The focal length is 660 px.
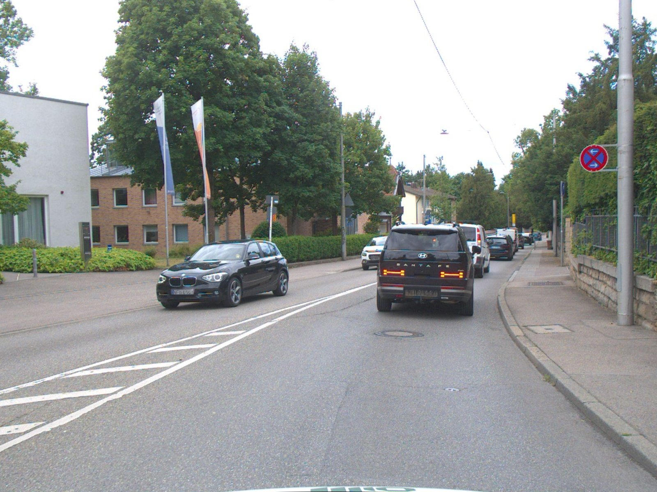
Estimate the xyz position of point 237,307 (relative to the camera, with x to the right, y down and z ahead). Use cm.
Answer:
(-196, 126, 1428)

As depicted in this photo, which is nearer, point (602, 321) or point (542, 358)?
point (542, 358)

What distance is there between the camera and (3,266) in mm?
23947

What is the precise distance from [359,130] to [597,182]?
118 ft

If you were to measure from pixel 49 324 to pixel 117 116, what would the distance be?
20.3m

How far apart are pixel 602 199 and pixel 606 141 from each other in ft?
4.46

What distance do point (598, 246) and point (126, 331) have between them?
10.3m

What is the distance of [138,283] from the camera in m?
22.1

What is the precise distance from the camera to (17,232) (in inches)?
1156

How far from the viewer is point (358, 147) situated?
160 feet

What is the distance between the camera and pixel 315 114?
118 ft

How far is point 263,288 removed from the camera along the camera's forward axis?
15623 mm

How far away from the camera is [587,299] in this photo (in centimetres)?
1407

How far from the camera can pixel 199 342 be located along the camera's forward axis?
371 inches

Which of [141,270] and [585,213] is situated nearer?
[585,213]

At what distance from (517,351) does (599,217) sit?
6.76 m

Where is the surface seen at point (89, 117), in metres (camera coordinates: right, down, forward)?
(-11.66, -5.98, 32.37)

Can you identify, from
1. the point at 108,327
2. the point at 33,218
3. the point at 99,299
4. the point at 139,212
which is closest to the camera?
the point at 108,327

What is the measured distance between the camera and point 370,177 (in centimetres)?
4927

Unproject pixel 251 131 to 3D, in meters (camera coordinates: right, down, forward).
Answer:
(-3.84, -5.41, 32.90)

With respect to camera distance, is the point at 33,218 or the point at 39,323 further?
the point at 33,218

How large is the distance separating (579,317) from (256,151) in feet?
96.0

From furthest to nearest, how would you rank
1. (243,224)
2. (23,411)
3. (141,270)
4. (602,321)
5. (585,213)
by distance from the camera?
(243,224), (141,270), (585,213), (602,321), (23,411)
